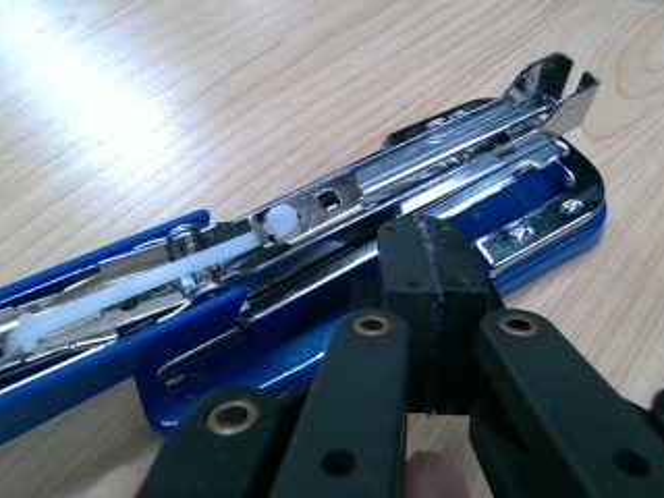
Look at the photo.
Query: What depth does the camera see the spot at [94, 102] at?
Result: The camera is 0.183 meters from the spot at [94, 102].
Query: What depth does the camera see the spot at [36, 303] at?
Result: The camera is 0.094 meters from the spot at [36, 303].
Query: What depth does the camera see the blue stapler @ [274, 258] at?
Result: The camera is 0.097 meters from the blue stapler @ [274, 258].
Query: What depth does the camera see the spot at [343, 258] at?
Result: The camera is 0.106 meters from the spot at [343, 258].
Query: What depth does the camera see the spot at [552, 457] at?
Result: The camera is 0.048 meters from the spot at [552, 457].
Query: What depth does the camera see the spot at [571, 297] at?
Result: The camera is 0.117 meters from the spot at [571, 297].
